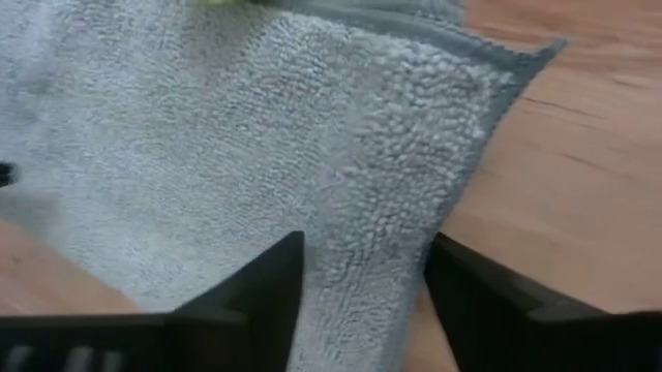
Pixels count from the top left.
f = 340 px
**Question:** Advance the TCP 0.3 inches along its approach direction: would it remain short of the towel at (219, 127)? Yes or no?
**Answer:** Yes

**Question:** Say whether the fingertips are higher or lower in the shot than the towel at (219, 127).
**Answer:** Lower

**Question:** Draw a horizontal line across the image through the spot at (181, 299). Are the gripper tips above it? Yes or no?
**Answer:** Yes

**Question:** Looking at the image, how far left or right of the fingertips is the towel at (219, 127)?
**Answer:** Left: 5 centimeters

